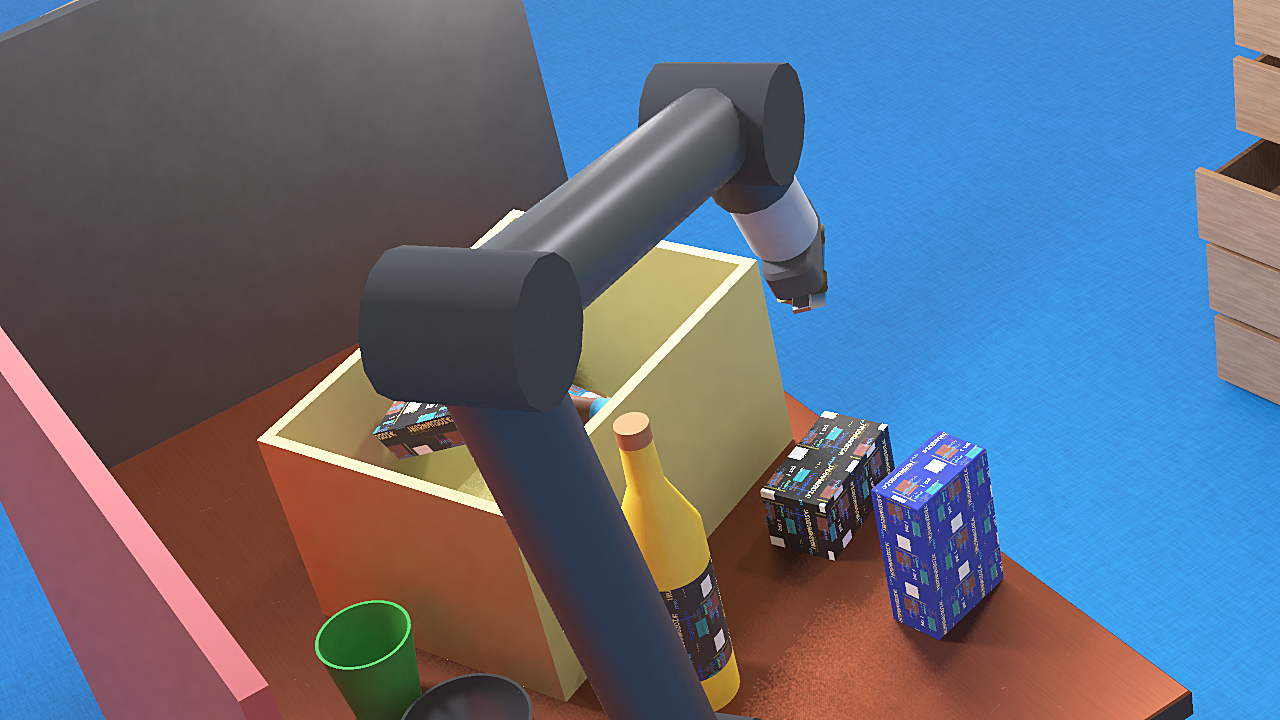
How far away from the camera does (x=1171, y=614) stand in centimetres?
297.0

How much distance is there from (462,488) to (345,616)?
0.291m

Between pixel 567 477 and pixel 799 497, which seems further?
pixel 799 497

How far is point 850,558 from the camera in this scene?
204.5cm

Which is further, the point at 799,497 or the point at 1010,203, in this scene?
the point at 1010,203

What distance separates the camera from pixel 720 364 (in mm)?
2065

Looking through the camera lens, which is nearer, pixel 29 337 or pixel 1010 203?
pixel 29 337

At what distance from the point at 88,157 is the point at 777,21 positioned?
255.2 cm

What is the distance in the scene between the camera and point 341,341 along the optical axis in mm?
2497

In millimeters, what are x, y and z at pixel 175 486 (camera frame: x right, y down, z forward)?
(-501, 137, 2354)

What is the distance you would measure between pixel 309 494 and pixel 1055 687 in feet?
2.274

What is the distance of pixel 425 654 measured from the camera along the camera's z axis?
6.742 feet

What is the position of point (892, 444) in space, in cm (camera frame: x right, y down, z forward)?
(39.2, 13.1, 338.3)

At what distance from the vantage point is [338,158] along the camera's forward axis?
2.395 meters

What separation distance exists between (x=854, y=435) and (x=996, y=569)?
7.92 inches

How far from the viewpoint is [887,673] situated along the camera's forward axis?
1.914 m

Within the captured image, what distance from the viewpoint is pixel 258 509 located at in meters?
2.291
